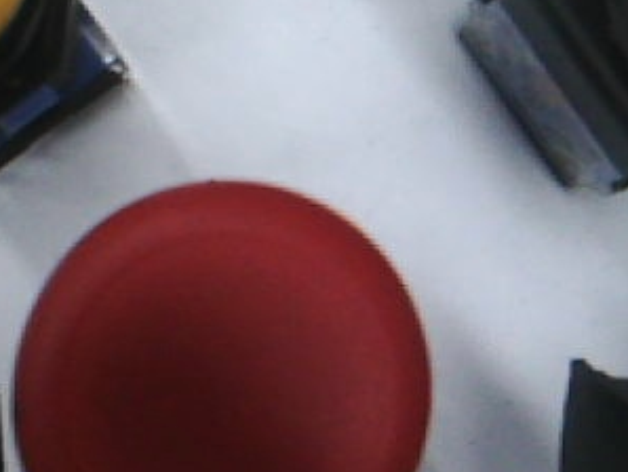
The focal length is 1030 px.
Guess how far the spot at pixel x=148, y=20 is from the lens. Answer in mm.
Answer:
167 mm
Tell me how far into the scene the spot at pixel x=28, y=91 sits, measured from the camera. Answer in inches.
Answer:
5.3 in
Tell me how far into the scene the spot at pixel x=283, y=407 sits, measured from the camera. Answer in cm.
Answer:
9.3 cm
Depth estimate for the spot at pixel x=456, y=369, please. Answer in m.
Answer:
0.170 m
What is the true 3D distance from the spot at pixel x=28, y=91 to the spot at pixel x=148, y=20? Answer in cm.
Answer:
3.8 cm
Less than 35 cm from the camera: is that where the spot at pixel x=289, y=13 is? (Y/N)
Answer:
Y
